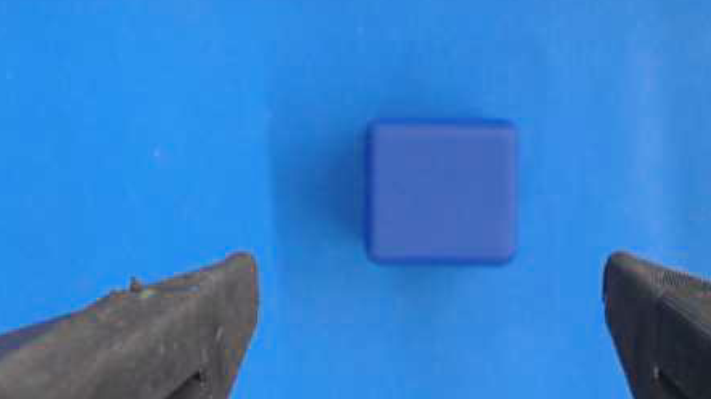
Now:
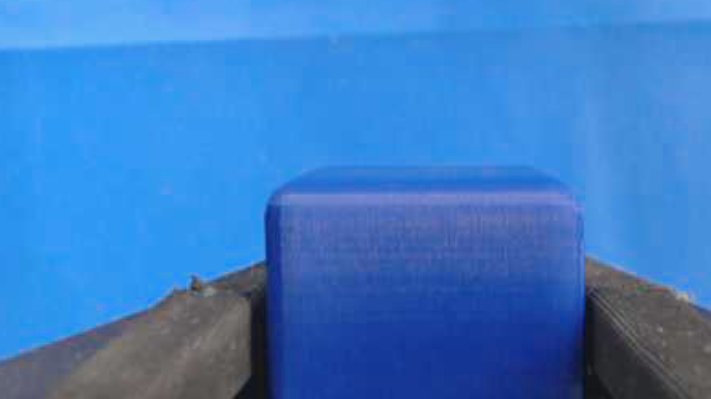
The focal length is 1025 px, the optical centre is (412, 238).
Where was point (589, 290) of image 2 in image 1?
on the gripper
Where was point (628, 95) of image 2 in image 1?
[683, 50]
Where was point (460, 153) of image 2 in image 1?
[492, 113]
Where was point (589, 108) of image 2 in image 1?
[638, 64]
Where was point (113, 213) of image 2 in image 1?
[106, 173]
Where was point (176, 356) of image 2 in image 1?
on the gripper
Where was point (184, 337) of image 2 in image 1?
on the gripper
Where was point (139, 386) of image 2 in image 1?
on the gripper
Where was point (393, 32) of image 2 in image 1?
out of view
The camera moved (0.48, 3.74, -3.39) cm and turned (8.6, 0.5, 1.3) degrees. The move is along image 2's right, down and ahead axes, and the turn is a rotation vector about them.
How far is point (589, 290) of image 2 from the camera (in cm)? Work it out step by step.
Match in image 1: it moves with the camera, so can't triangulate
Estimated depth ≈ 14.2 cm
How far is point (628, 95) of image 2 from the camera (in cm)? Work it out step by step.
Match in image 1: (683, 50)
Lens distortion: small
With the camera's turn undone = (683, 50) rotated by (-8.6, -0.5, -1.3) degrees = (667, 200)
Shift in y = 200 − 95 = 105 px
Pixels from centre = 200 − 238 = -38 px
Depth = (focal length × move down − pixels from centre × move ahead) / shift = (1025 × 3.74 − (-38) × (-3.39)) / 105 = (3833.5 − 128.82) / 105 = 3704.68 / 105 = 35.3 cm
